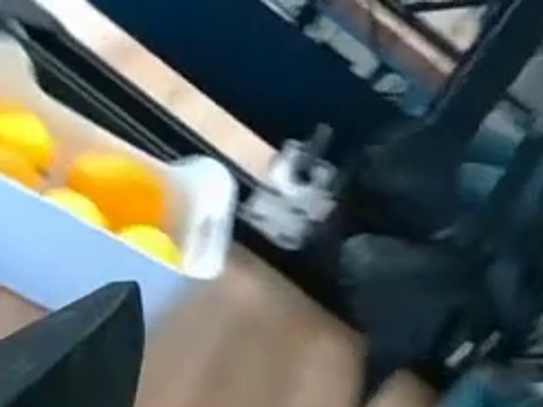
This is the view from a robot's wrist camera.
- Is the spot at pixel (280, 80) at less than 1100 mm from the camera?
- nope
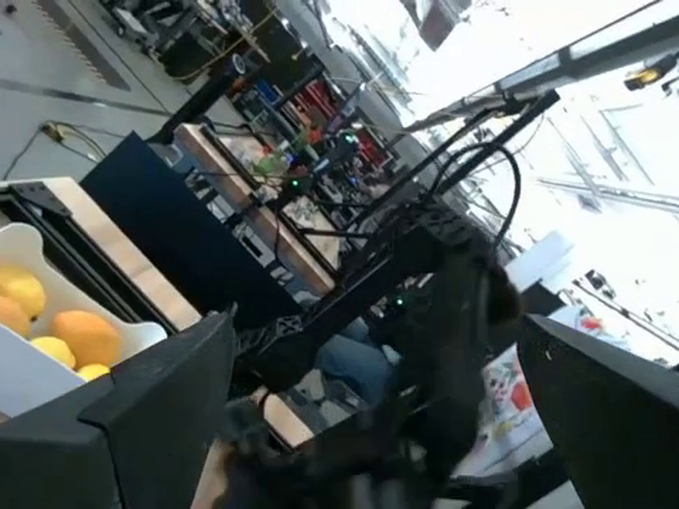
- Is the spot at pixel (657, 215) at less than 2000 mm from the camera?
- nope
